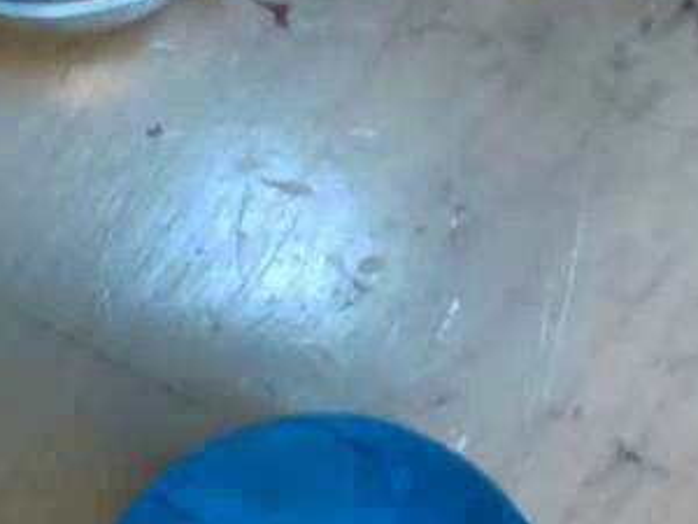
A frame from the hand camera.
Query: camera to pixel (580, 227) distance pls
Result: 8.2 inches
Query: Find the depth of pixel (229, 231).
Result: 7.8 inches
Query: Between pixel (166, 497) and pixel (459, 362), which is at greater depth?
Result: Pixel (459, 362)
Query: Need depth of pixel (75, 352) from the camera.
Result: 7.6 inches
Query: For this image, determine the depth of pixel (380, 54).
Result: 8.0 inches
